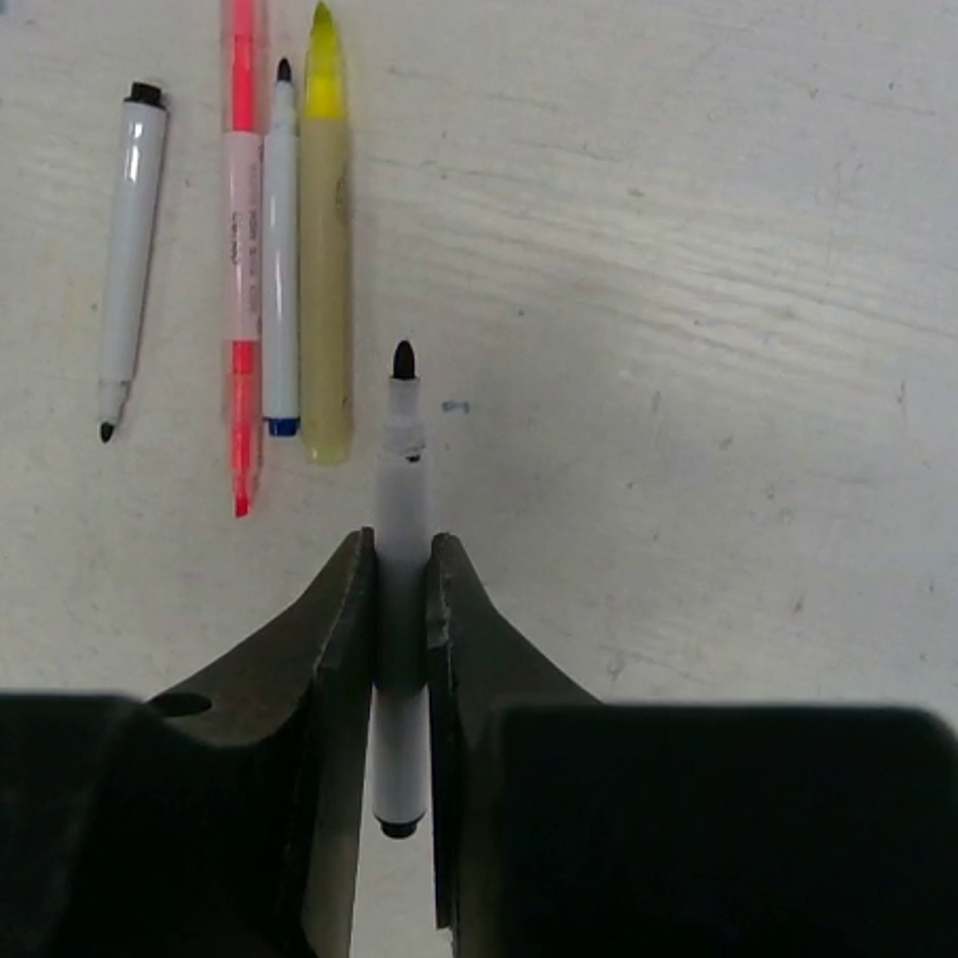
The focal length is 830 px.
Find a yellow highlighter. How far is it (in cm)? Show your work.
Location: (324, 138)
Edges: (322, 5), (328, 462)
Size in the image = sqrt((328 - 322)^2 + (462 - 5)^2) = 457 px
Actual size: about 10.6 cm
Distance from the camera = focal length * actual size / size in the image = 830 * 10.6 / 457 = 19.3 cm
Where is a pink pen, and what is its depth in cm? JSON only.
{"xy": [240, 328], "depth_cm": 20.0}
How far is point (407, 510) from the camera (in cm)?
14.4
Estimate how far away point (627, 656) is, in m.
0.209
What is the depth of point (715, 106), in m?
0.184
